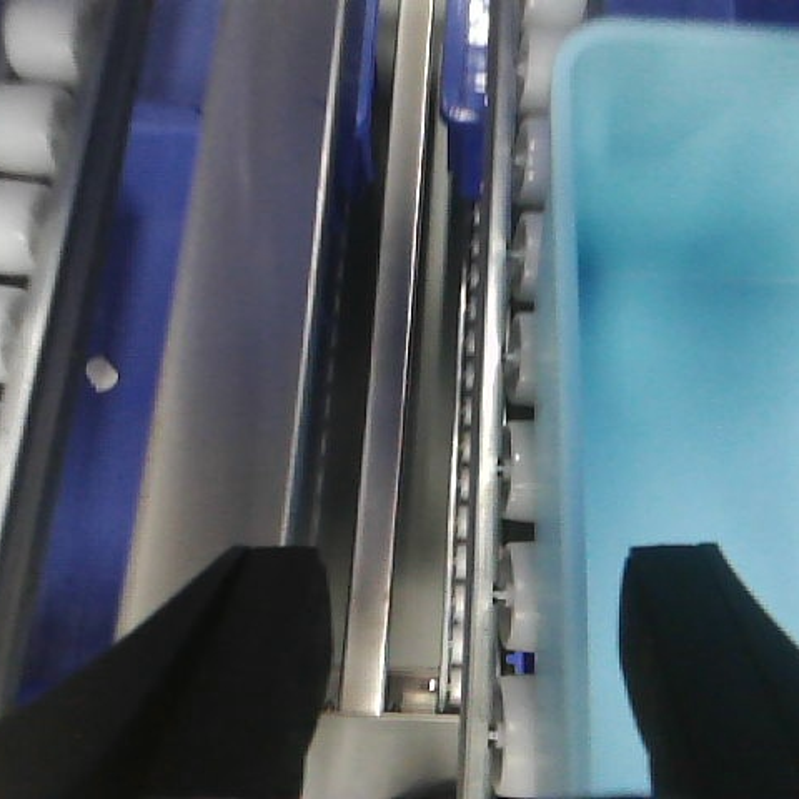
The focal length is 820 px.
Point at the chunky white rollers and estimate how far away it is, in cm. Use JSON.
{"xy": [2, 135], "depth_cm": 26.0}
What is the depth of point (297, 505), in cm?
21.5
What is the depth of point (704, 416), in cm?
24.1
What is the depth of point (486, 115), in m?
0.292
